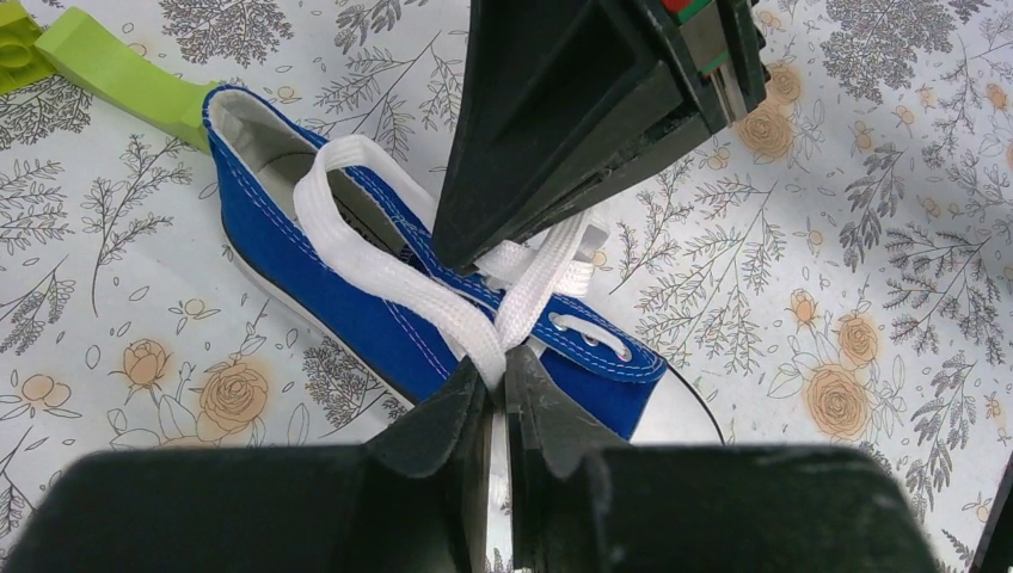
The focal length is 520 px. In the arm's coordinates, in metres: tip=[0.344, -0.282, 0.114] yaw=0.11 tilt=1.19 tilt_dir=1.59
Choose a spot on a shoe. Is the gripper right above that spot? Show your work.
Shoe: at (609, 375)
Where the gripper would land: (460, 394)
Error right in the image ≈ 0.055 m
Error up in the image ≈ 0.003 m
Image right, in the arm's axes = (cos(yaw), sin(yaw)) = (cos(0.11), sin(0.11)) = (0.994, 0.110)
Image up, in the arm's axes = (-sin(yaw), cos(yaw)) = (-0.110, 0.994)
Move = error right · image right + error up · image up = 0.055 · (0.994, 0.110) + 0.003 · (-0.110, 0.994) = (0.054, 0.009) m
Goal = tip + move = (0.344, -0.282) + (0.054, 0.009) = (0.398, -0.273) m
Distance to move = √(0.054² + 0.009²) = 0.055 m
Lined up (within 0.02 m)? 0.055 ≥ 0.02, so no
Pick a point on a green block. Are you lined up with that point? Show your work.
Green block: at (93, 59)
Where the gripper would land: (460, 394)
Error right in the image ≈ -0.172 m
Error up in the image ≈ 0.142 m
Image right, in the arm's axes = (cos(yaw), sin(yaw)) = (cos(0.11), sin(0.11)) = (0.994, 0.110)
Image up, in the arm's axes = (-sin(yaw), cos(yaw)) = (-0.110, 0.994)
Move = error right · image right + error up · image up = -0.172 · (0.994, 0.110) + 0.142 · (-0.110, 0.994) = (-0.187, 0.122) m
Goal = tip + move = (0.344, -0.282) + (-0.187, 0.122) = (0.157, -0.160) m
Distance to move = √((-0.187)² + 0.122²) = 0.223 m
Lined up (within 0.02 m)? 0.223 ≥ 0.02, so no
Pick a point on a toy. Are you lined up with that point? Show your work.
Toy: at (26, 66)
Where the gripper would land: (460, 394)
Error right in the image ≈ -0.202 m
Error up in the image ≈ 0.139 m
Image right, in the arm's axes = (cos(yaw), sin(yaw)) = (cos(0.11), sin(0.11)) = (0.994, 0.110)
Image up, in the arm's axes = (-sin(yaw), cos(yaw)) = (-0.110, 0.994)
Move = error right · image right + error up · image up = -0.202 · (0.994, 0.110) + 0.139 · (-0.110, 0.994) = (-0.216, 0.116) m
Goal = tip + move = (0.344, -0.282) + (-0.216, 0.116) = (0.128, -0.166) m
Distance to move = √((-0.216)² + 0.116²) = 0.245 m
Lined up (within 0.02 m)? 0.245 ≥ 0.02, so no
